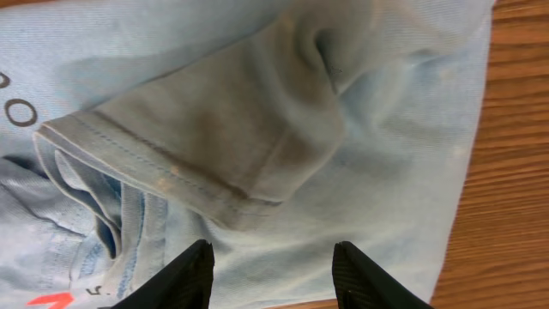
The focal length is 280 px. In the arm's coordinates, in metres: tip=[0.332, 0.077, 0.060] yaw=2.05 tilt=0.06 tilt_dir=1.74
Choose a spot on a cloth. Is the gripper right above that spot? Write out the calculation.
Cloth: pixel (285, 149)
Spot straight below the gripper: (266, 169)
Offset right in the image ~ 0.010 m
Offset up in the image ~ 0.011 m
Image right, in the arm's axes = (cos(yaw), sin(yaw)) = (cos(2.05), sin(2.05)) = (-0.461, 0.887)
Image up, in the arm's axes = (-sin(yaw), cos(yaw)) = (-0.887, -0.461)
Move = offset right * image right + offset up * image up = 0.010 * (-0.461, 0.887) + 0.011 * (-0.887, -0.461) = (-0.014, 0.004) m
Target = tip + move = (0.332, 0.077) + (-0.014, 0.004) = (0.318, 0.081) m
Length of the move = sqrt((-0.014)**2 + 0.004**2) = 0.015 m
Lined up (within 0.02 m)? 0.015 < 0.02, so yes
